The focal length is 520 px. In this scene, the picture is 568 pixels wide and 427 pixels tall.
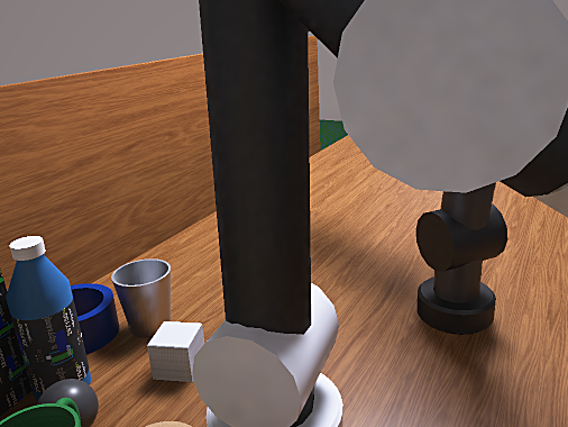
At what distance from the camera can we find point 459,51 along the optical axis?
21.2cm

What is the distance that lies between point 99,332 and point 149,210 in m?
0.709

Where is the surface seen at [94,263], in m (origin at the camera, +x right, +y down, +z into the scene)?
(-0.431, 0.114, 1.210)

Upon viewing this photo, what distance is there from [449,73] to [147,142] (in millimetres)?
1161

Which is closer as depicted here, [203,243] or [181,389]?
[181,389]

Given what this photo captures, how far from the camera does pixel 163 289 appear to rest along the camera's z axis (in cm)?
66.1

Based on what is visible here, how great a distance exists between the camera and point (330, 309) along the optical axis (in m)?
0.495

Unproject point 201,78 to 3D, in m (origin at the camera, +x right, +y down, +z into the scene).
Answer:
(-0.226, -0.371, 1.440)

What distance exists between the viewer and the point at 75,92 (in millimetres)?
1100

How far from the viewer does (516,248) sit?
847 millimetres

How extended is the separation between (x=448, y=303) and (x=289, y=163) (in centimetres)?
36.3

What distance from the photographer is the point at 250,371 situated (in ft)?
1.397

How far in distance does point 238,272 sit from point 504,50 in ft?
0.879

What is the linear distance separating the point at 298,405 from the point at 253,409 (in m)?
0.044

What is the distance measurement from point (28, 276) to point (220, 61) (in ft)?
1.050

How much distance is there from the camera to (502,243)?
24.47 inches

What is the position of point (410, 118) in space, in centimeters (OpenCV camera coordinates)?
(5.6, -4.2, 23.0)

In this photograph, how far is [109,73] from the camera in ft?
3.830

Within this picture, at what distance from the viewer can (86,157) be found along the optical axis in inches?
45.21
